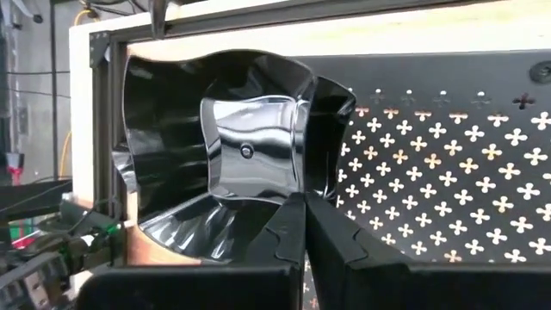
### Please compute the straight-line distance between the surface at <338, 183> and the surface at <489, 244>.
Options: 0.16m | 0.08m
0.08m

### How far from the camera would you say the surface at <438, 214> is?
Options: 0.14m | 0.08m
0.14m

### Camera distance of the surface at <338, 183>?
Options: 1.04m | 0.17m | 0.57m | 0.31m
0.17m

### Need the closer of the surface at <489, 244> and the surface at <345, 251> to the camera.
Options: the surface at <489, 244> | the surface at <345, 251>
the surface at <345, 251>

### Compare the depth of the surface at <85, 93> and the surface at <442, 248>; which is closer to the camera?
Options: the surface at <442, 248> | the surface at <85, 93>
the surface at <442, 248>

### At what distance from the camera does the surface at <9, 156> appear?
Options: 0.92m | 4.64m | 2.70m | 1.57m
2.70m

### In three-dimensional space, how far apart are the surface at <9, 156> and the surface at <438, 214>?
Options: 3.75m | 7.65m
3.75m

